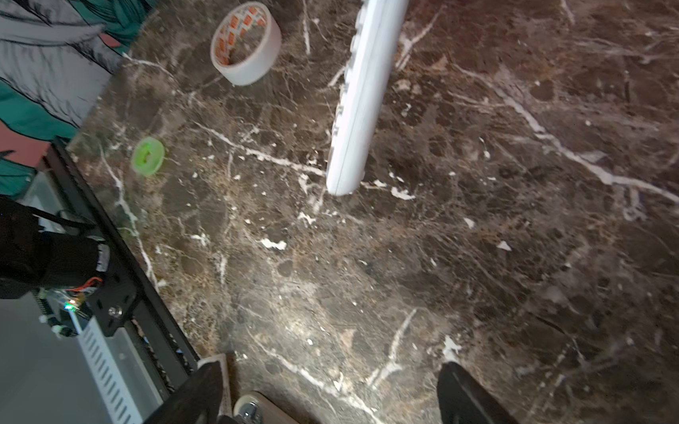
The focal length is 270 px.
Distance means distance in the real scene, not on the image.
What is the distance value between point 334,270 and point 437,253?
0.293 feet

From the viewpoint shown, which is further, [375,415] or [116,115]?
[116,115]

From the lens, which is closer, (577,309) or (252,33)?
(577,309)

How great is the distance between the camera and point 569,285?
0.186 m

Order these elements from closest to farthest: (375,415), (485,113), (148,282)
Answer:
1. (375,415)
2. (485,113)
3. (148,282)

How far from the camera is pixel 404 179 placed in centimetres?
24.2

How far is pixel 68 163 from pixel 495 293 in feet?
2.177

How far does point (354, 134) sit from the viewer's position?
0.121 metres

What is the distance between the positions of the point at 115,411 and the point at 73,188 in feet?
1.132

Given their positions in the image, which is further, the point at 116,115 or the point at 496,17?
the point at 116,115

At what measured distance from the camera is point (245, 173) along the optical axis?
12.10 inches

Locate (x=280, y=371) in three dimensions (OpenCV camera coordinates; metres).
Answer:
(-0.054, 0.137, 0.236)

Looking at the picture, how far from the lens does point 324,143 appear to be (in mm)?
280

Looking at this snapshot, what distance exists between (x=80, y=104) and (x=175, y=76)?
27.0 centimetres

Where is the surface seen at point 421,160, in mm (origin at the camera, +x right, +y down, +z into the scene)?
(72, -42, 241)

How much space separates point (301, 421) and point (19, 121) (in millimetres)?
656

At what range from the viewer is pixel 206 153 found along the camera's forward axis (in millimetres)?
337

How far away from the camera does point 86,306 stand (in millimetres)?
355

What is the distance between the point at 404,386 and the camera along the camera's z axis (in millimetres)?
202

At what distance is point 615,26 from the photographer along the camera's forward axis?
21.7cm

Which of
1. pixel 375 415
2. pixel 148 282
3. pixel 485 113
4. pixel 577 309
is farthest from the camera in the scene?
pixel 148 282

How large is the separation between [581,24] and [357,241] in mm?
238

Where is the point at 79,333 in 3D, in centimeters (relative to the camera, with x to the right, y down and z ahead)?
(-35.7, 15.6, 34.2)
